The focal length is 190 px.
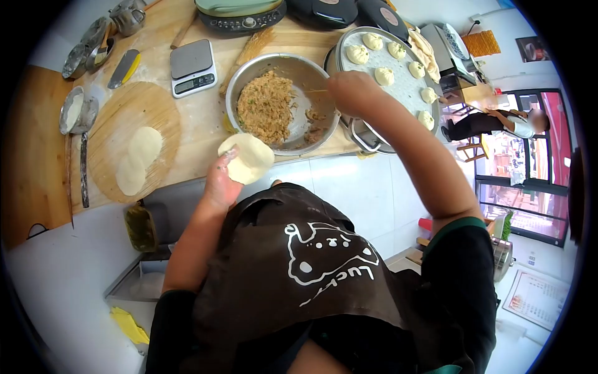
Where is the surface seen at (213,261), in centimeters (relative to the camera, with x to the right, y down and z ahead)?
(-9.4, 7.9, 20.8)

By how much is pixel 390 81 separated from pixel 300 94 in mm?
278

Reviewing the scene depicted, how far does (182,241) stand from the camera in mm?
318

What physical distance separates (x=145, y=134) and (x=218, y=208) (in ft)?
1.059

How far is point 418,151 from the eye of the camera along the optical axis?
0.215 metres

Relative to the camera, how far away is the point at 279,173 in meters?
1.349

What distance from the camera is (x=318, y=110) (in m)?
0.485

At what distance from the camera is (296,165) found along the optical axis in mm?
1365

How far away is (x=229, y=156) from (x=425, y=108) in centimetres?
69.6

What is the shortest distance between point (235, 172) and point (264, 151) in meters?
0.077

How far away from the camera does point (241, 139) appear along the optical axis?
0.366 meters

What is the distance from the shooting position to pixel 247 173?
1.324 ft

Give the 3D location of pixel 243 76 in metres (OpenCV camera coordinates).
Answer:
(-0.116, -0.290, 0.389)

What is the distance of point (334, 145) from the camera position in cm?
53.2

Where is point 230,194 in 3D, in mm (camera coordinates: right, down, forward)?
(-123, -3, 376)

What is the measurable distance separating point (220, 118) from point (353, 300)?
1.639 ft

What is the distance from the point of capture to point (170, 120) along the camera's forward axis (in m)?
0.405
